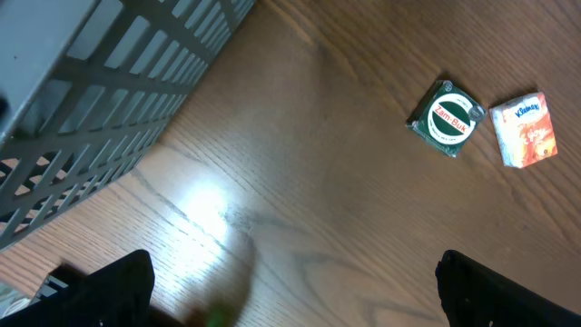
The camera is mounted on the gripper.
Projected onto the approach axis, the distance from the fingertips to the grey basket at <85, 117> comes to 7.0 cm.
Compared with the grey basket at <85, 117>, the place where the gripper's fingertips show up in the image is lower.
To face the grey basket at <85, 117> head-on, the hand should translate 10.3 cm left and 2.9 cm up.
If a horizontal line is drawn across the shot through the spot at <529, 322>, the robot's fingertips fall above it.
